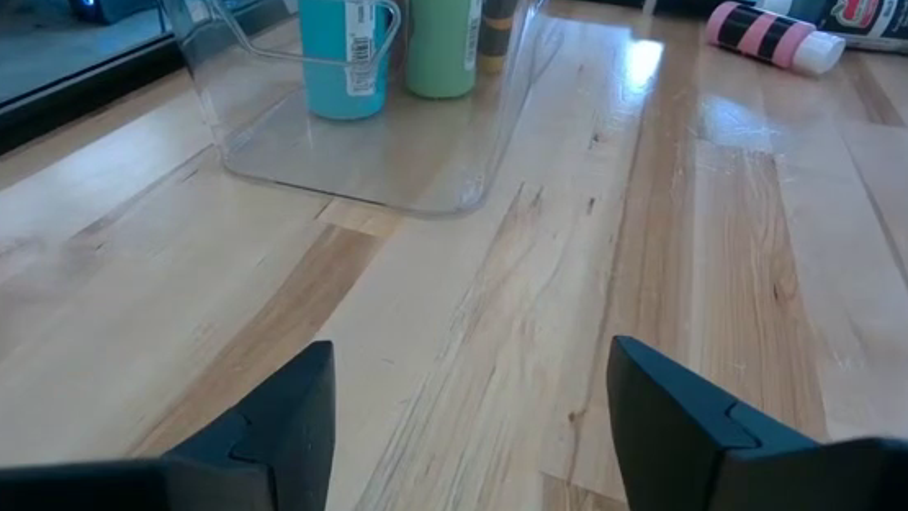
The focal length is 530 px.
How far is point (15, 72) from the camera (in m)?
2.498
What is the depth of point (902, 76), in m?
0.420
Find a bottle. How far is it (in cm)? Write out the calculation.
Location: (776, 38)
Edges: (711, 17), (838, 60)
Apparent span = sqrt((838 - 711)**2 + (60 - 17)**2) = 134 px
Actual span ~ 10.1 cm
Distance from the camera = focal length * actual span / apparent span = 530 * 10.1 / 134 = 39.9 cm
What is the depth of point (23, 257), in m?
0.232
